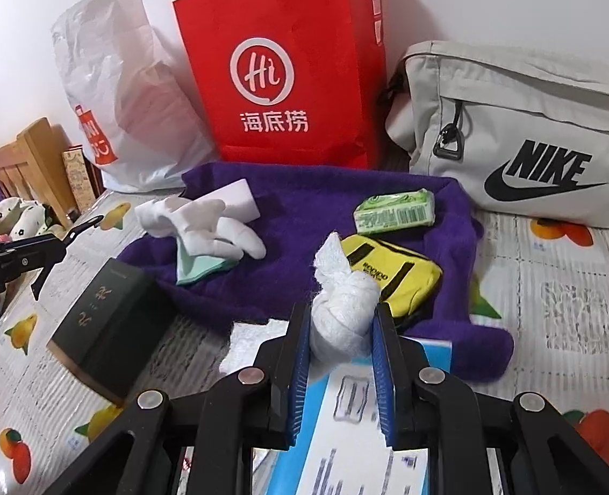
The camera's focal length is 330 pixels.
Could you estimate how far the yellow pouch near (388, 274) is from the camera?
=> Roughly 274 millimetres
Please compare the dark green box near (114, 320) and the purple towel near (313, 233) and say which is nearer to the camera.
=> The dark green box
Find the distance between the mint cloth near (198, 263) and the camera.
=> Roughly 341 millimetres
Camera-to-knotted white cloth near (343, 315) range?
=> Roughly 110 millimetres
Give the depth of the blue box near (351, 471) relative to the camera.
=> Roughly 145 millimetres
